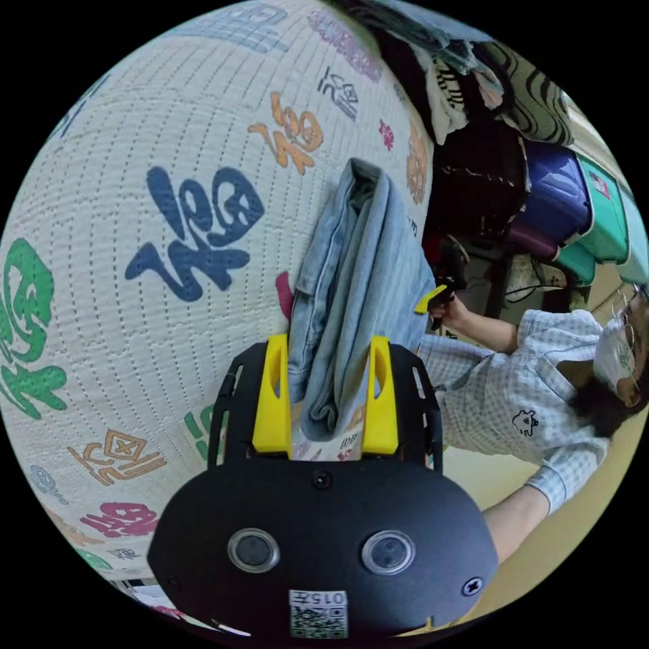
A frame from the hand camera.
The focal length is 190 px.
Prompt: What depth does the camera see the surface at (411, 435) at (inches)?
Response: approx. 2.5 inches

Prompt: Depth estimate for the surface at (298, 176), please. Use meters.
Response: approx. 0.104 meters

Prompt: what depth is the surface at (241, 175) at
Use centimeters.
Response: approx. 7.6 centimeters

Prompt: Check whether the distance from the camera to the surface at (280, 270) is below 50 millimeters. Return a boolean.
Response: false

